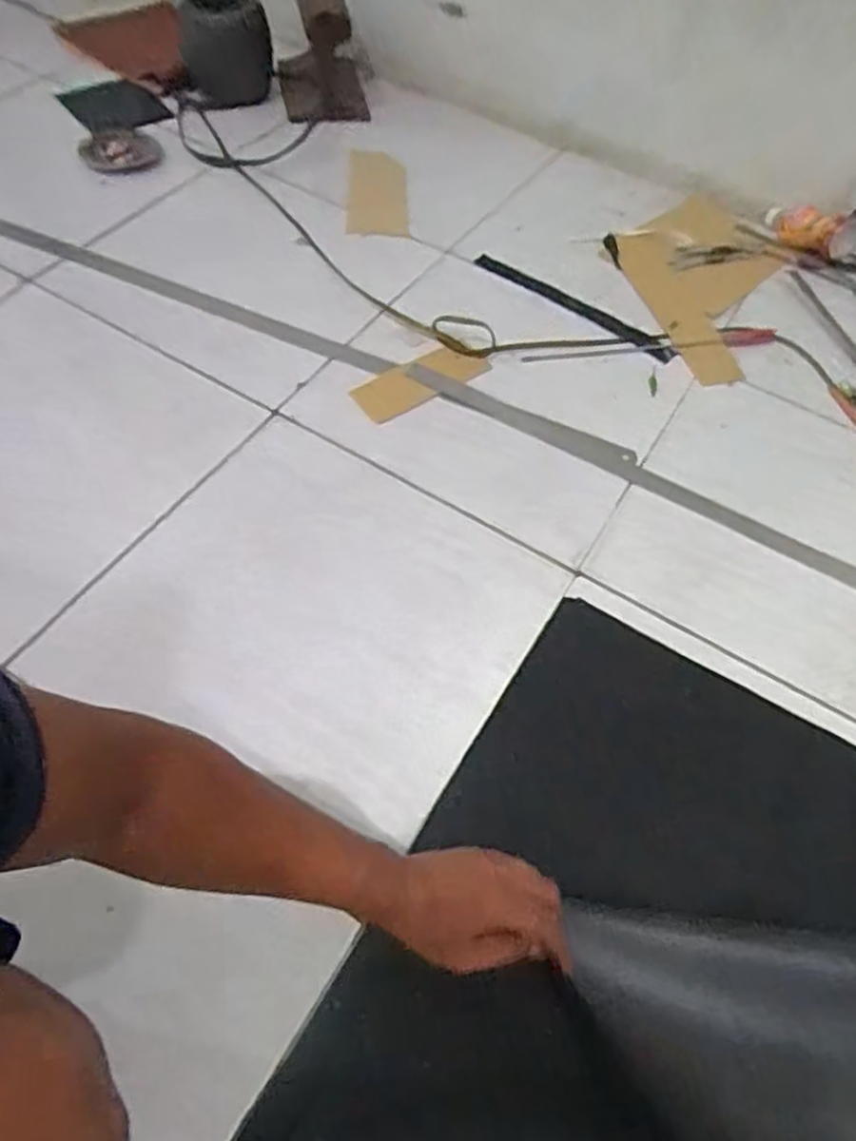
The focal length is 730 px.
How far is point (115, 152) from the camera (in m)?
1.092
